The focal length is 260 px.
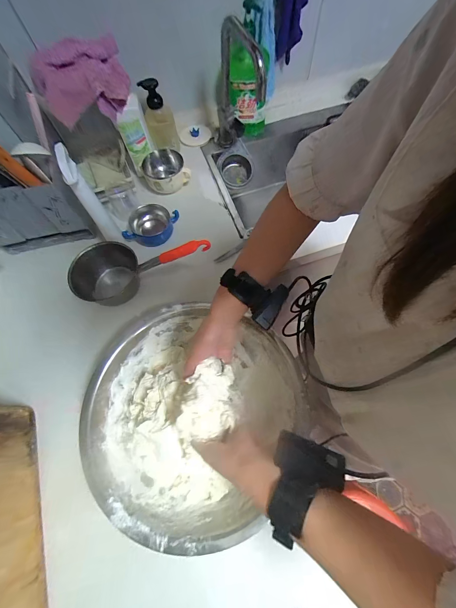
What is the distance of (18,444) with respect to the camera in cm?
49.2

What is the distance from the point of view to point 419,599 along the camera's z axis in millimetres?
196

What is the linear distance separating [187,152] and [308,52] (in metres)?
0.506

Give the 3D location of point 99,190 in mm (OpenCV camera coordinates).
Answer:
(-366, -323, 739)

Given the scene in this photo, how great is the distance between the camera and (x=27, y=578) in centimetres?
41.8

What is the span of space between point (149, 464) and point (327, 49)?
130.9cm

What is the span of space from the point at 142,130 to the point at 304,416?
0.823 meters

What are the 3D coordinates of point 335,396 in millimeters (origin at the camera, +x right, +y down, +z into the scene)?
(150, 129, 362)

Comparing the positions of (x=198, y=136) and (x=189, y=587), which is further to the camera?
(x=198, y=136)

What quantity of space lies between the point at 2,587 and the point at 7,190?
71.6cm

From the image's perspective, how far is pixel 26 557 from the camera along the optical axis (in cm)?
42.8

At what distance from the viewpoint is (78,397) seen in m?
0.639

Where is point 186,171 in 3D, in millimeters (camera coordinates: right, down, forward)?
(-121, -386, 755)

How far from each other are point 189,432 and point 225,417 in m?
0.061

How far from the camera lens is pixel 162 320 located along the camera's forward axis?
0.523 meters

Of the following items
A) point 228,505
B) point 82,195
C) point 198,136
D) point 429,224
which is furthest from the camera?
point 198,136

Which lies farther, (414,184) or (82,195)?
(82,195)

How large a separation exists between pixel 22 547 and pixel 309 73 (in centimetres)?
143.6

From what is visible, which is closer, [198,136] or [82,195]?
[82,195]

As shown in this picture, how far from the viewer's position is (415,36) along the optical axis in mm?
185

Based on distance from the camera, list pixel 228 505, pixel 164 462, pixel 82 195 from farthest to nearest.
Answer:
pixel 82 195, pixel 164 462, pixel 228 505

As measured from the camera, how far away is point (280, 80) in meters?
0.895

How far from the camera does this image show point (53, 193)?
605 millimetres
